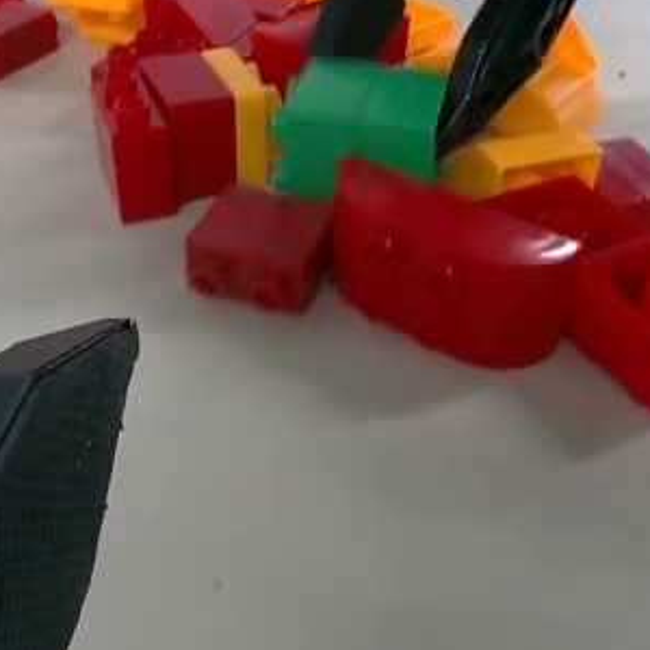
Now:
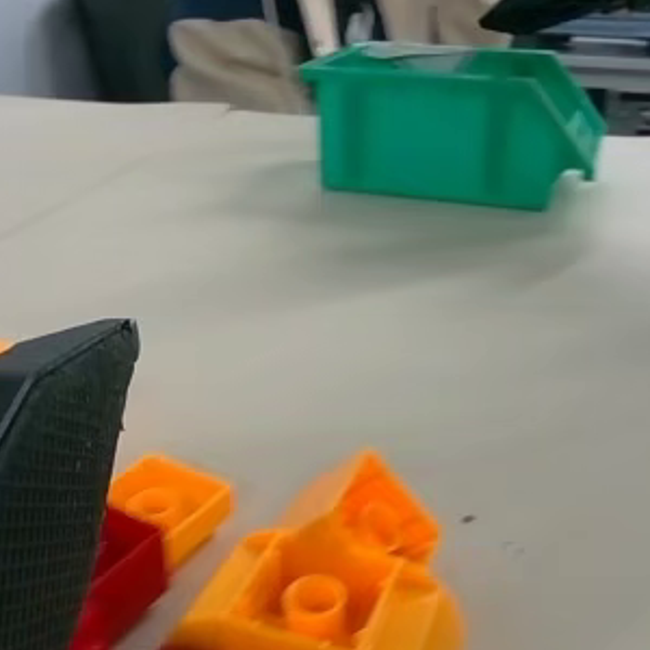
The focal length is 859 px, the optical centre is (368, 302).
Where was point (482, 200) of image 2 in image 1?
out of view
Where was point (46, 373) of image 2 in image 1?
on the gripper
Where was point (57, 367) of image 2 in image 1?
on the gripper
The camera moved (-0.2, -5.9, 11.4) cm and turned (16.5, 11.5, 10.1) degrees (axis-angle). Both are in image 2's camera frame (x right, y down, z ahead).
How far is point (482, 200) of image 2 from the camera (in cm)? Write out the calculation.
In image 1: out of view, so can't triangulate
Depth by eye ≈ 53.1 cm
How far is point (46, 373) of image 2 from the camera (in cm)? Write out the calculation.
In image 1: it moves with the camera, so can't triangulate
Depth by eye ≈ 7.8 cm
